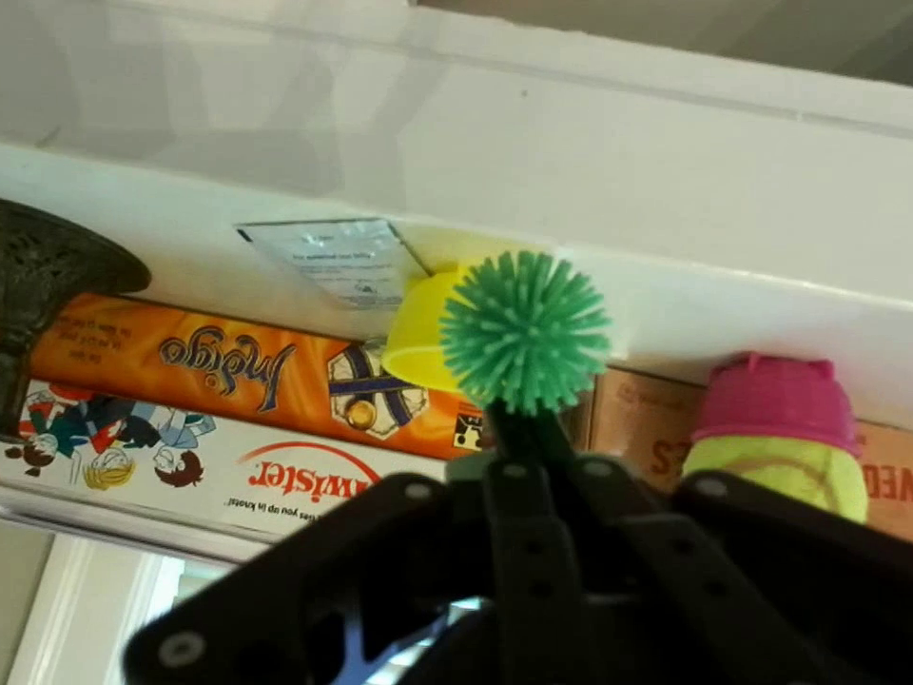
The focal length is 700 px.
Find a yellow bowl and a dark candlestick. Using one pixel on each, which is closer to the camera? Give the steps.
Yellow bowl: pixel (418, 333), depth ≈ 24.4 cm
Dark candlestick: pixel (20, 296), depth ≈ 29.9 cm
Comparison: 24.4 < 29.9
Closer: yellow bowl
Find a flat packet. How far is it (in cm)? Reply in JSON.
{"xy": [343, 262], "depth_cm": 25.8}
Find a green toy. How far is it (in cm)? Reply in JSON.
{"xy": [527, 331], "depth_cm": 15.0}
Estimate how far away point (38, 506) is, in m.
0.34
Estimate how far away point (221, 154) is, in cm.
23.1
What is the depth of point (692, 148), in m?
0.23
